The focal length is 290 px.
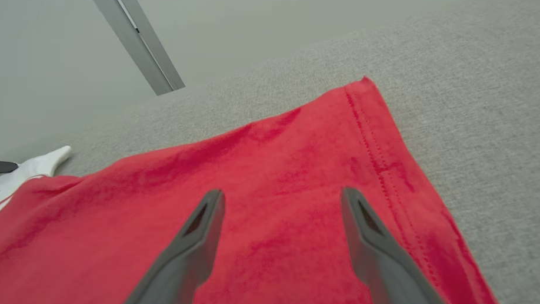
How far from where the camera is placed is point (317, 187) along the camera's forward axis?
0.15 metres

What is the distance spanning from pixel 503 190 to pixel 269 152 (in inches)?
4.70

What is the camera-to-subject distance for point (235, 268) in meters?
0.13

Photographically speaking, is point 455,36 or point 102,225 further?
point 455,36

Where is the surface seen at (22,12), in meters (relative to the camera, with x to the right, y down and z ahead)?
(-0.488, -0.276, 0.575)

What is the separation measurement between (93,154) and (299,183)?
8.60 inches

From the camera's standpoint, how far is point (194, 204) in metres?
0.17

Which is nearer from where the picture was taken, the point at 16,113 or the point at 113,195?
the point at 113,195

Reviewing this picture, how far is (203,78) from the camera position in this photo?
2.240 feet

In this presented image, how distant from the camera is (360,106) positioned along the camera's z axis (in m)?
0.17

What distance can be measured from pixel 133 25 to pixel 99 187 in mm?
527

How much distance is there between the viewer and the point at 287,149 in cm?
17.5

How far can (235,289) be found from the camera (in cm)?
12.3

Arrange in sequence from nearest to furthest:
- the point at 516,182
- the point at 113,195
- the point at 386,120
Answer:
the point at 516,182, the point at 386,120, the point at 113,195

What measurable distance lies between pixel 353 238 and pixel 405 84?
155 mm

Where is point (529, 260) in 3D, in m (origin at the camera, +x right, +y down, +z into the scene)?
(0.098, 0.041, 0.103)

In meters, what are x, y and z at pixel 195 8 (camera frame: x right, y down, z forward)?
(-0.148, -0.281, 0.593)

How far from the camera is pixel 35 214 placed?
7.37 inches

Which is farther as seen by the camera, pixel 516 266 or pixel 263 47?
pixel 263 47

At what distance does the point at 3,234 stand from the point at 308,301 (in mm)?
213

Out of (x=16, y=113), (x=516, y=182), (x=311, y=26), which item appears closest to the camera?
(x=516, y=182)

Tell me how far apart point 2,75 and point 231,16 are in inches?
21.07

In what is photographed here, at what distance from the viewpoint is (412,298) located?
6.3cm
